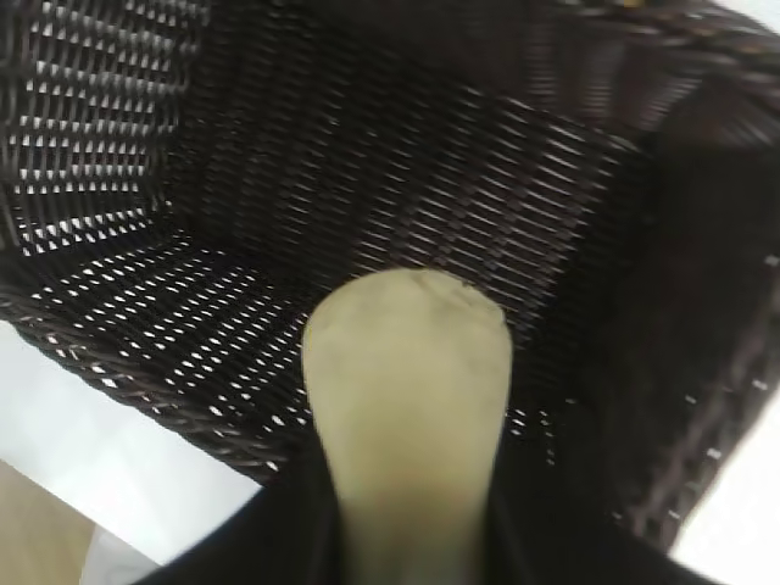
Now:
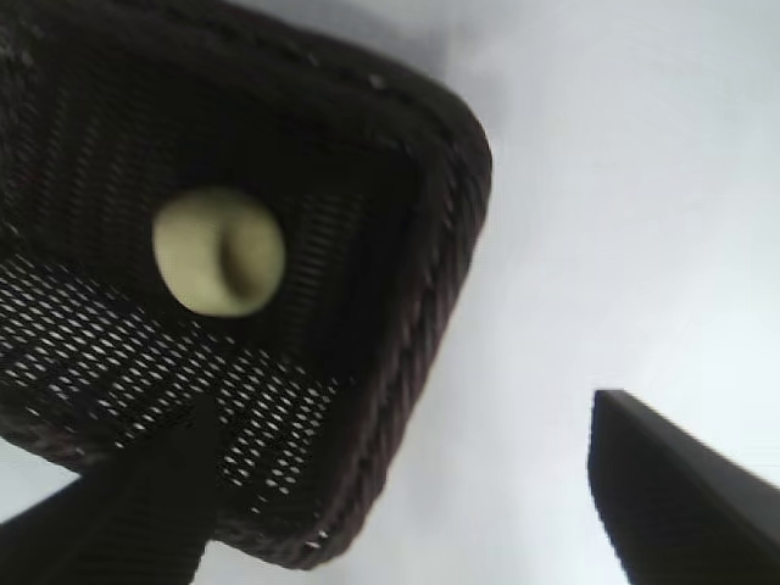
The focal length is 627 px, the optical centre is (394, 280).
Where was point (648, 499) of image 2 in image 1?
on the gripper
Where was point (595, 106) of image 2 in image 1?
out of view
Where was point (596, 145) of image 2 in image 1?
out of view
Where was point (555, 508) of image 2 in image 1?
out of view
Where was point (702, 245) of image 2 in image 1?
out of view
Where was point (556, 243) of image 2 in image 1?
out of view
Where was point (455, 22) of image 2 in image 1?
out of view
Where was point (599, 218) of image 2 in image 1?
out of view
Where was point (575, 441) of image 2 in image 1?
out of view
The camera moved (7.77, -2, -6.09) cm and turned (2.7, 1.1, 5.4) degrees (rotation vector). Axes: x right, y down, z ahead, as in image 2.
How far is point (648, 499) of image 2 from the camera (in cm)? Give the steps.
Same point in image 1: it moves with the camera, so can't triangulate
Estimated depth ≈ 9.8 cm
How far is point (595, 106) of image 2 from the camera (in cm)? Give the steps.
Same point in image 1: out of view, so can't triangulate
Estimated depth ≈ 29.7 cm
